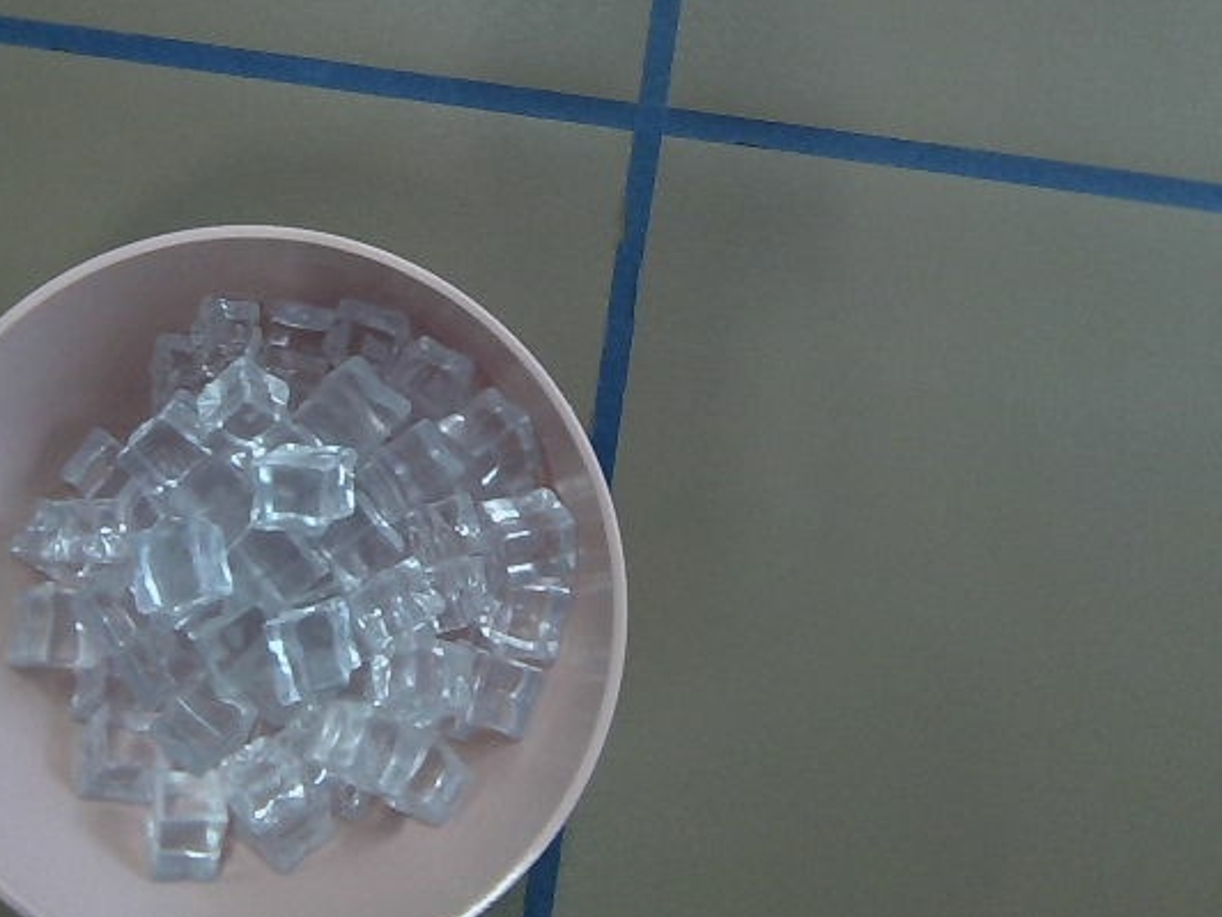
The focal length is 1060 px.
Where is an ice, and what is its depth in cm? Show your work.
Location: (189, 814)
Endpoints: (148, 825), (226, 825)
Apparent size = 226 - 148 = 78 px
Actual size ~ 2.3 cm
Distance = focal length * actual size / apparent size = 1060 * 2.3 / 78 = 31.3 cm
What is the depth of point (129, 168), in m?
0.383
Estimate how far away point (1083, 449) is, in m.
0.374
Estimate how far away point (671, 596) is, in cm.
37.5
